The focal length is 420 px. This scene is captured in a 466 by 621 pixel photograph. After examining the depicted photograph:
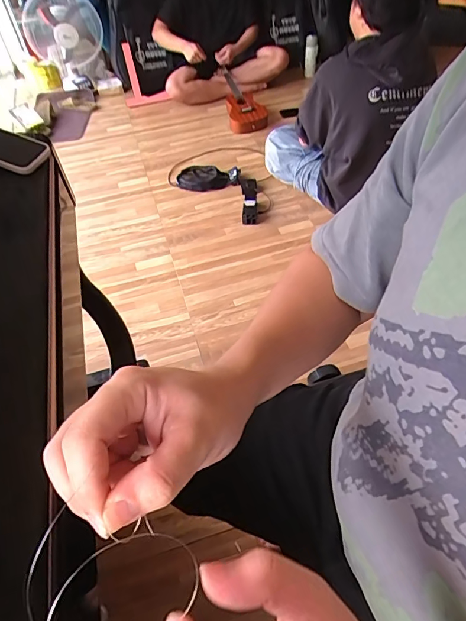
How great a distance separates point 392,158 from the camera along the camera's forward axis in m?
0.285

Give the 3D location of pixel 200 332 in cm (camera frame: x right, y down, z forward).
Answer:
(-11.0, 7.4, 139.2)

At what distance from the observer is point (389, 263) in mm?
328

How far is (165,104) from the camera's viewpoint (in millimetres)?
2234

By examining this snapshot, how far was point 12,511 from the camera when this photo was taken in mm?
1243

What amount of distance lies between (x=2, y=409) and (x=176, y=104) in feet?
5.781

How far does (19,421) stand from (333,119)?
142.8 cm

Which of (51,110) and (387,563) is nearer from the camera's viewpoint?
(387,563)

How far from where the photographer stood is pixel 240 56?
2385mm

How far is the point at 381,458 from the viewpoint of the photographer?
31.3 centimetres

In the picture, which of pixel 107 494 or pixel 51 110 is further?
pixel 51 110

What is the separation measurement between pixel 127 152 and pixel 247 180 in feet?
2.116

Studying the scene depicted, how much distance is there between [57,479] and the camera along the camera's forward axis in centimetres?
19.7

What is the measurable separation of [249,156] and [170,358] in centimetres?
115.1

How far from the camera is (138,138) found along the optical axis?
7.080 feet

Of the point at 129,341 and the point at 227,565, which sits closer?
the point at 227,565

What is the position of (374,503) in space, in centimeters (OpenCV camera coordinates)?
(11.1, 15.1, 32.5)

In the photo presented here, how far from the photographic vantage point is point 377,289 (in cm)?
34.6

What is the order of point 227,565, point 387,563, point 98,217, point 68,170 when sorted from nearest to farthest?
point 227,565 → point 387,563 → point 98,217 → point 68,170

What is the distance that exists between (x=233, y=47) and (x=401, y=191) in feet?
8.205

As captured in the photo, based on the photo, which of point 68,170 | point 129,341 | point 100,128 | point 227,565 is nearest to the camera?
point 227,565

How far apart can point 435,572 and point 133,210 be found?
1737 mm

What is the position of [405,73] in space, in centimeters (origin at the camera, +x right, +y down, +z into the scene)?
(56.5, -77.6, 136.2)
